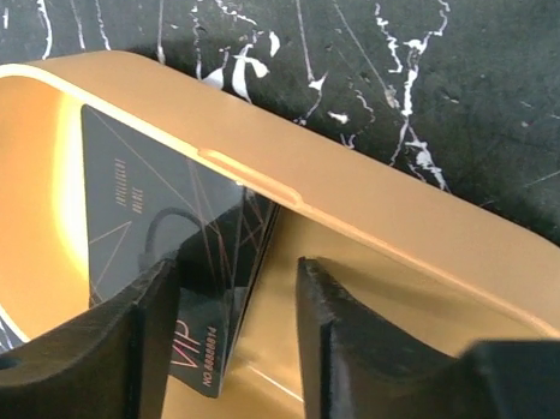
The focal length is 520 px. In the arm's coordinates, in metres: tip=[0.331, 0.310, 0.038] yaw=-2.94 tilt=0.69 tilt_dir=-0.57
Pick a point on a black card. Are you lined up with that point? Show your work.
Black card: at (161, 203)
Where the gripper would land if lowered vertically: (235, 269)
Gap right in the picture ≈ -0.017 m
Gap up in the picture ≈ 0.021 m
Picture right, in the arm's axes = (cos(yaw), sin(yaw)) = (cos(-2.94), sin(-2.94)) = (-0.980, -0.200)
Picture up, in the arm's axes = (-sin(yaw), cos(yaw)) = (0.200, -0.980)
Move = gap right × picture right + gap up × picture up = -0.017 × (-0.980, -0.200) + 0.021 × (0.200, -0.980) = (0.021, -0.017) m
Goal = tip + move = (0.331, 0.310) + (0.021, -0.017) = (0.352, 0.293) m
Distance to move = √(0.021² + (-0.017)²) = 0.027 m
Lined up (within 0.02 m)? 0.027 ≥ 0.02, so no
